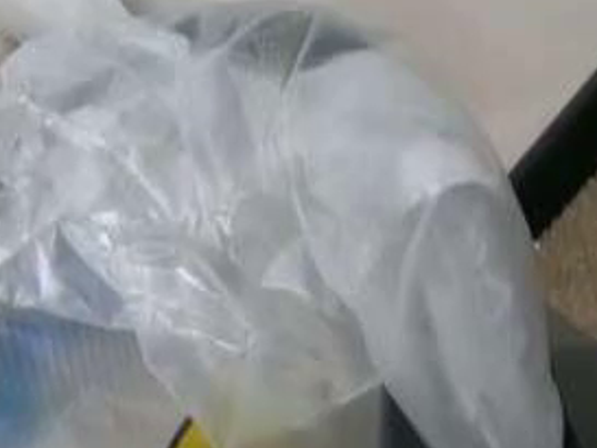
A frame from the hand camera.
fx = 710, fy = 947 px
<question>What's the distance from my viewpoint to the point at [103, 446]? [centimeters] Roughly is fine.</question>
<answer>The point at [103, 446] sits about 19 centimeters away.</answer>
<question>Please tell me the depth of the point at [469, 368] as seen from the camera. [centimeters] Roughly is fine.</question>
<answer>It's about 9 centimeters away.</answer>
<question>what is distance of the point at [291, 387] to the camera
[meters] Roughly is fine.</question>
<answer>Maybe 0.14 meters.</answer>
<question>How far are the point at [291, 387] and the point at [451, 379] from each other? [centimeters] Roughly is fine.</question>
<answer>It comes to 5 centimeters.</answer>
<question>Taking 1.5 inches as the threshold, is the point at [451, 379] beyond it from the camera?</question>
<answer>yes</answer>
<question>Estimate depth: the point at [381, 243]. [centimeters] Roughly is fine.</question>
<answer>The camera is 10 centimeters from the point at [381, 243].</answer>
